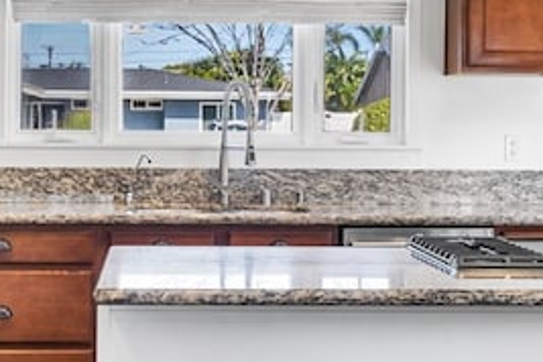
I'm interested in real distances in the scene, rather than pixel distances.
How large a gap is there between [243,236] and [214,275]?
1.55 meters

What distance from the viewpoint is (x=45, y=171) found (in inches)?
173

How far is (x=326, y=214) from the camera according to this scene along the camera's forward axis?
3.88 metres

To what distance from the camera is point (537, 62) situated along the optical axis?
4.24 meters

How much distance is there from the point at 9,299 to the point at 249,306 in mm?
1886

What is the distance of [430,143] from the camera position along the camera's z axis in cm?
455

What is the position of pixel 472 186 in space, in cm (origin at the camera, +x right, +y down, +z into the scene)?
(87, 2, 456)

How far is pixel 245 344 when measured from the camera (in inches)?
86.5

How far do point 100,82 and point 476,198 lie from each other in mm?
1699

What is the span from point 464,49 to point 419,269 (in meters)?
2.00

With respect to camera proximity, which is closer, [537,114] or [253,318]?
[253,318]

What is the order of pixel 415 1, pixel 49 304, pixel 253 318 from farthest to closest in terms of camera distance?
pixel 415 1
pixel 49 304
pixel 253 318

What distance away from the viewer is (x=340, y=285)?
217 centimetres

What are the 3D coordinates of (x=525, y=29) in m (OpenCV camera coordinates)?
(1.02, -0.61, 4.23)

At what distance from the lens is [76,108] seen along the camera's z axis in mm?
4490

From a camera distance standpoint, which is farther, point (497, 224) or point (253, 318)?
point (497, 224)

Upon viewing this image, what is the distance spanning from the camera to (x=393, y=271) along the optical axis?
7.80ft

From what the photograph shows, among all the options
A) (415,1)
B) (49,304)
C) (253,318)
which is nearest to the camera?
(253,318)

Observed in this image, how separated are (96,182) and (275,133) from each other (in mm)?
800

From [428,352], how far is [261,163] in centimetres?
233

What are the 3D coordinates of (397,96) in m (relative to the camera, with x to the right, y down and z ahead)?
(0.55, -0.37, 4.59)

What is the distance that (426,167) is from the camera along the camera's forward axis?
4.55 m
